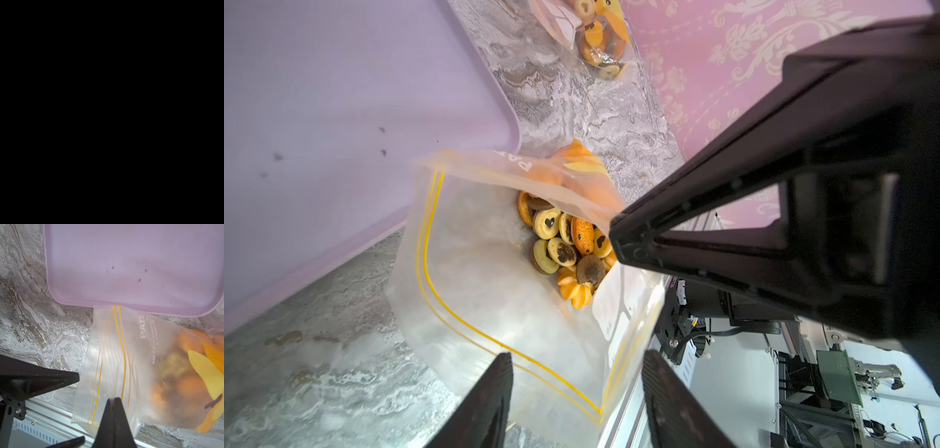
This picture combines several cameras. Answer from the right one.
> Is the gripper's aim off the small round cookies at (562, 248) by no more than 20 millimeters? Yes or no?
no
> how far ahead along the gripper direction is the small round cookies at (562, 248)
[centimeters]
13.0 centimeters
